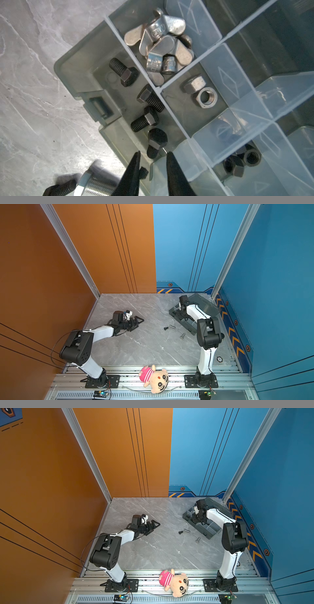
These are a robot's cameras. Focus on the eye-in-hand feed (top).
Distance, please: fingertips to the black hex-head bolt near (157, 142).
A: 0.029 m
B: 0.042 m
A: 0.029 m
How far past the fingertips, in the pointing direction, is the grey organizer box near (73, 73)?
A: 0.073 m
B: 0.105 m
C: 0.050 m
C: 0.050 m
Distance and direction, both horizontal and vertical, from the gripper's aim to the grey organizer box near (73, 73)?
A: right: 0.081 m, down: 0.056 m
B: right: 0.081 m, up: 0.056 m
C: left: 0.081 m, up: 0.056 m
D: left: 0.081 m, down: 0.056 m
C: left: 0.081 m, up: 0.056 m
